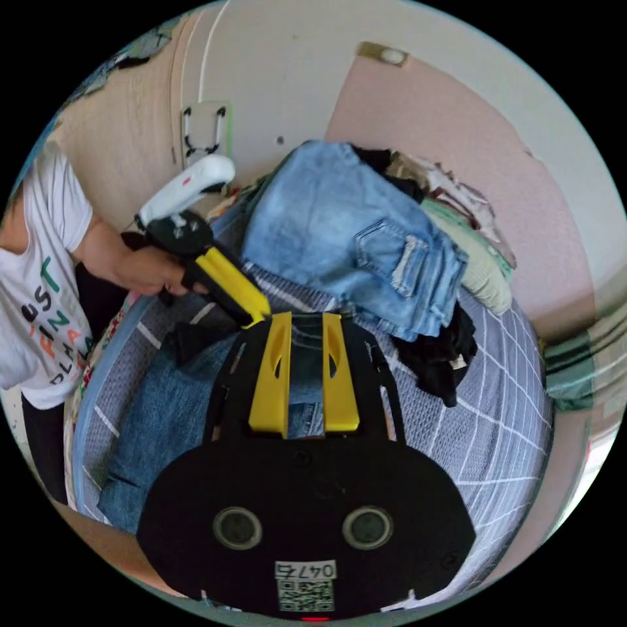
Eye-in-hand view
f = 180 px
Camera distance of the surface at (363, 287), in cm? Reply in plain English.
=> The surface at (363, 287) is at a depth of 37.1 centimetres.
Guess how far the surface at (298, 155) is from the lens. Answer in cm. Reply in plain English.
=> Along the camera's viewing axis, the surface at (298, 155) is 31.6 centimetres out.
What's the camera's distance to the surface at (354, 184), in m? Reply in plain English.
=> Along the camera's viewing axis, the surface at (354, 184) is 0.353 metres out.
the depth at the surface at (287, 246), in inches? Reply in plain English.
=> The range from the camera to the surface at (287, 246) is 13.8 inches.
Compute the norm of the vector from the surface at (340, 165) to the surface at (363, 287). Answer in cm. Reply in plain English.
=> The distance of the surface at (340, 165) from the surface at (363, 287) is about 29.9 centimetres.
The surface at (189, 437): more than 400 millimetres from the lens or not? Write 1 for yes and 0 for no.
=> 0
